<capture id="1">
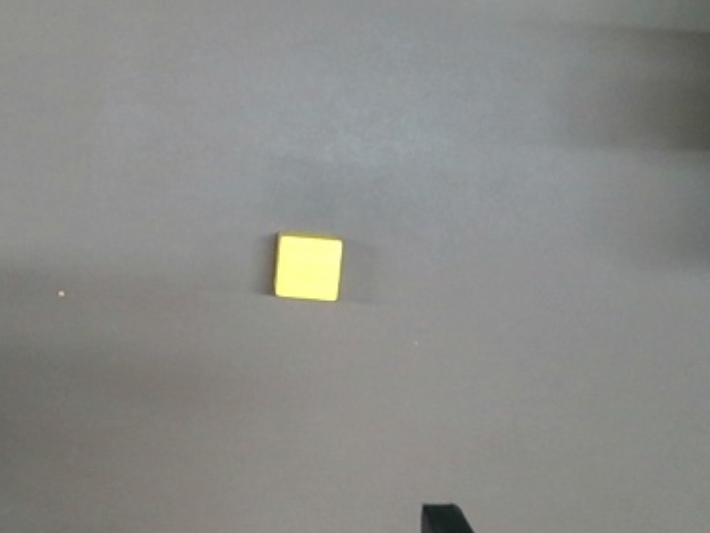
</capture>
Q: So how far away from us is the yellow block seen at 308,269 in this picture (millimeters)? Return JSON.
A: {"result_mm": 587}
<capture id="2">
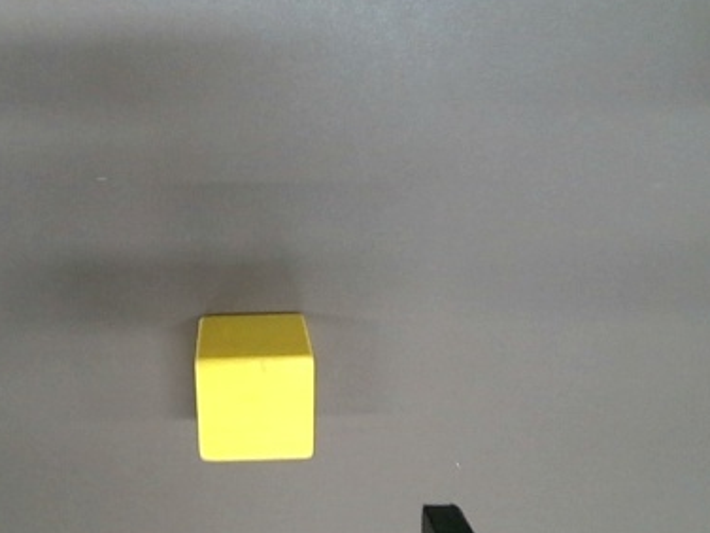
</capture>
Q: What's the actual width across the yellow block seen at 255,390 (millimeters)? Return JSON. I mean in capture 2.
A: {"result_mm": 51}
